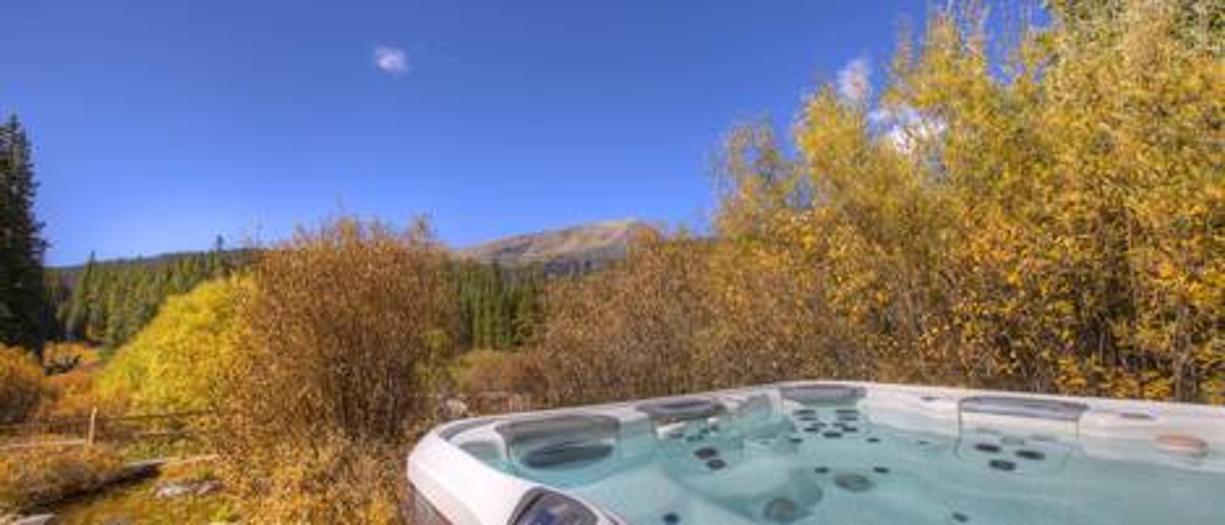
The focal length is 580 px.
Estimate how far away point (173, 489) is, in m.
5.314
